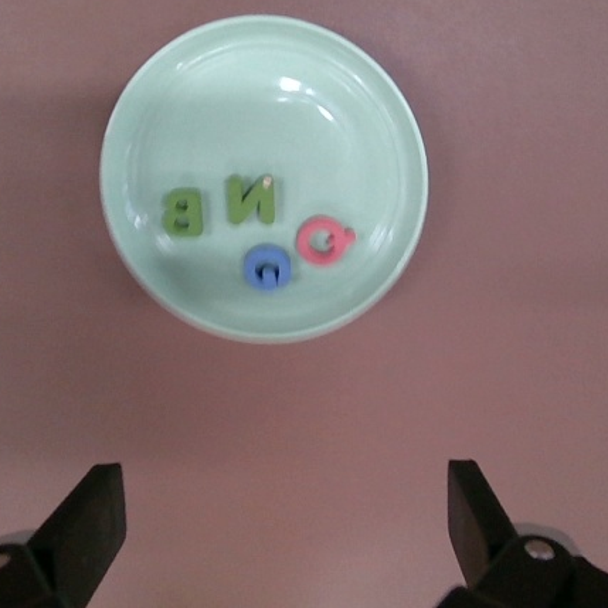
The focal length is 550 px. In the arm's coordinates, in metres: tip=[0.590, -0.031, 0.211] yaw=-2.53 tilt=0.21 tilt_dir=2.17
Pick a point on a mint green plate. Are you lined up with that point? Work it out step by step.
Mint green plate: at (275, 97)
Spot straight below the gripper: (303, 257)
Gap right in the image ≈ -0.015 m
Gap up in the image ≈ 0.104 m
Image right, in the arm's axes = (cos(yaw), sin(yaw)) = (cos(-2.53), sin(-2.53)) = (-0.819, -0.574)
Image up, in the arm's axes = (-sin(yaw), cos(yaw)) = (0.574, -0.819)
Move = gap right · image right + gap up · image up = -0.015 · (-0.819, -0.574) + 0.104 · (0.574, -0.819) = (0.072, -0.077) m
Goal = tip + move = (0.590, -0.031) + (0.072, -0.077) = (0.662, -0.108) m
Distance to move = √(0.072² + (-0.077)²) = 0.105 m
Lined up (within 0.02 m)? 0.105 ≥ 0.02, so no
